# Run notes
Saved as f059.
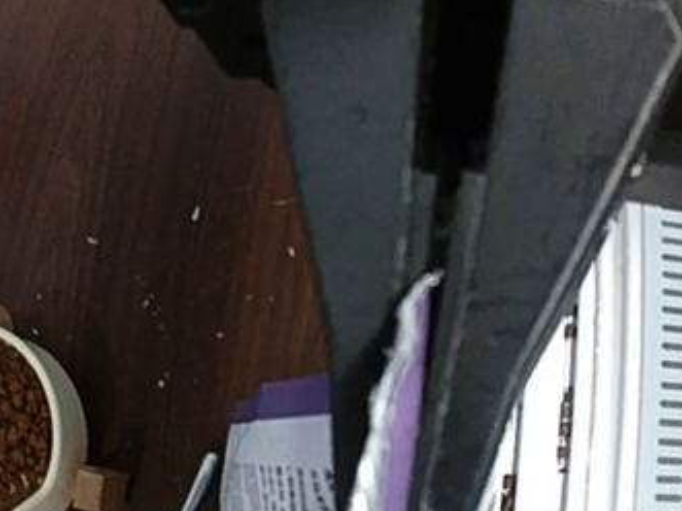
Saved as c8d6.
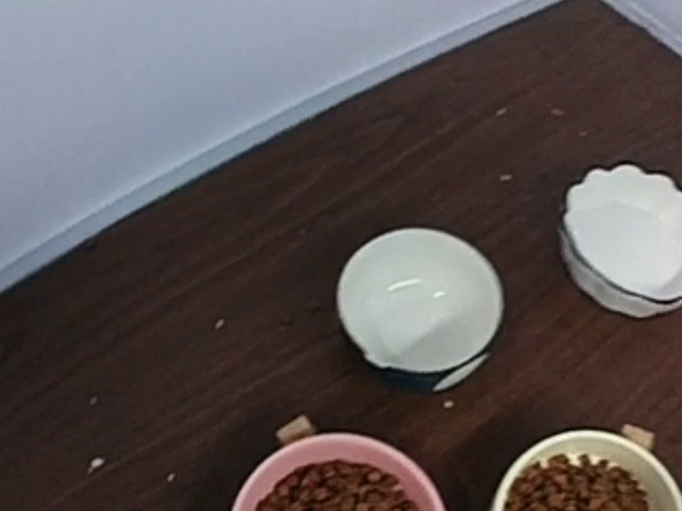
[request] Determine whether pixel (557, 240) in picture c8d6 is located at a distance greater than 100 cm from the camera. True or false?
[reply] False
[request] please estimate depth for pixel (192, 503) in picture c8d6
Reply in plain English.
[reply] The distance from the camera to pixel (192, 503) in picture c8d6 is 43.4 cm.
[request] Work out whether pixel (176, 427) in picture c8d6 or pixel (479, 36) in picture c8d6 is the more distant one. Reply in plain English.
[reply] Between pixel (479, 36) in picture c8d6 and pixel (176, 427) in picture c8d6, the one that lies farther from the camera is pixel (479, 36) in picture c8d6.
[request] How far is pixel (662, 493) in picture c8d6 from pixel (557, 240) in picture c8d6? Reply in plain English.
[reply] The straight-line distance between pixel (662, 493) in picture c8d6 and pixel (557, 240) in picture c8d6 is 24.0 cm.
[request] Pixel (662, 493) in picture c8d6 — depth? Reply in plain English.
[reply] Pixel (662, 493) in picture c8d6 is at a depth of 39.1 cm.
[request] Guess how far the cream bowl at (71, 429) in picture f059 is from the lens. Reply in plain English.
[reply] The cream bowl at (71, 429) in picture f059 has a depth from the camera of 34.1 cm.
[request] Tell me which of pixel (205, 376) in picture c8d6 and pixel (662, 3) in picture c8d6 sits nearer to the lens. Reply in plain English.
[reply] Comparing pixel (205, 376) in picture c8d6 and pixel (662, 3) in picture c8d6, the smaller distance from the camera belongs to pixel (205, 376) in picture c8d6.
